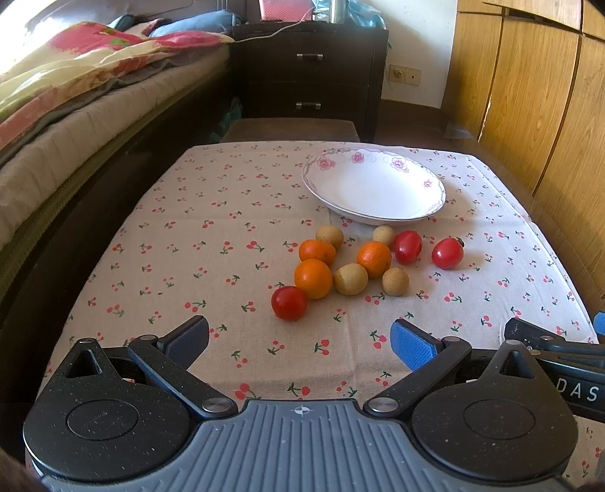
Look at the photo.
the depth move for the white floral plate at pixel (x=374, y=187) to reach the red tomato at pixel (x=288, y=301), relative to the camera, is closer
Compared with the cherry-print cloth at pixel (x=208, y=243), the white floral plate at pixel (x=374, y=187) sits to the right in the photo.
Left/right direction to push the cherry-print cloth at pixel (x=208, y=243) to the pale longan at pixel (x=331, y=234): right.
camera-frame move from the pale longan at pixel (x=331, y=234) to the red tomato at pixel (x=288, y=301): 3.9 cm to the left, 5.7 cm down and 6.0 cm back
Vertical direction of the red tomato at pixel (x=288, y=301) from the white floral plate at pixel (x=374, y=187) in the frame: down
